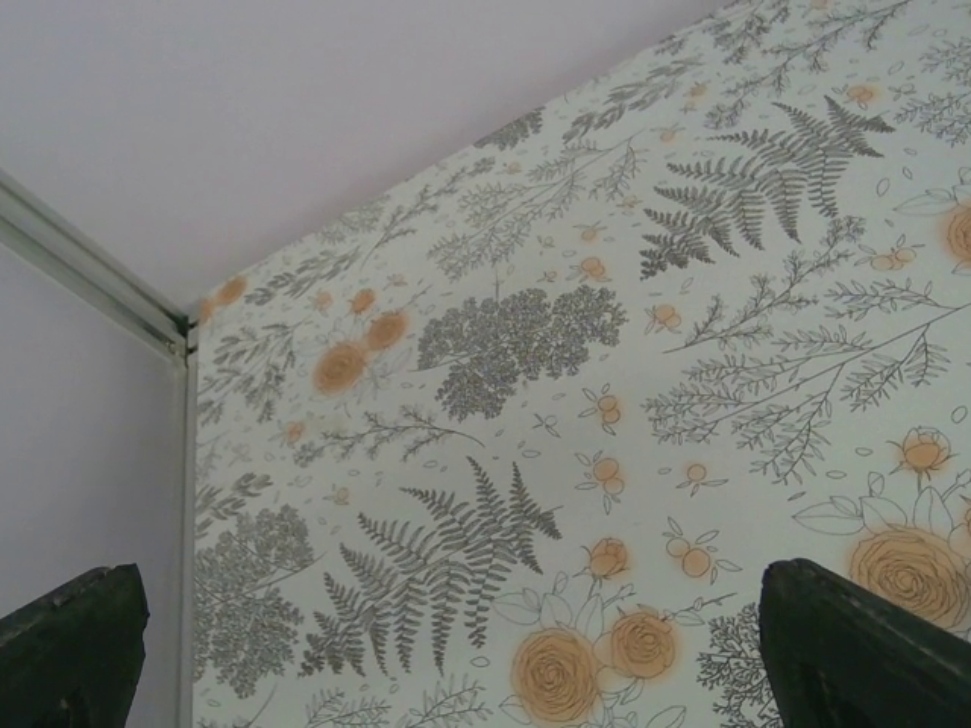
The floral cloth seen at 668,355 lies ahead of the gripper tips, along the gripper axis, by 244 mm.
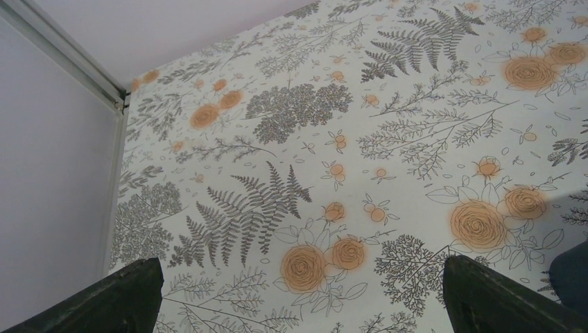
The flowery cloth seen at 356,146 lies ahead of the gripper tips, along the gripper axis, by 215 mm.
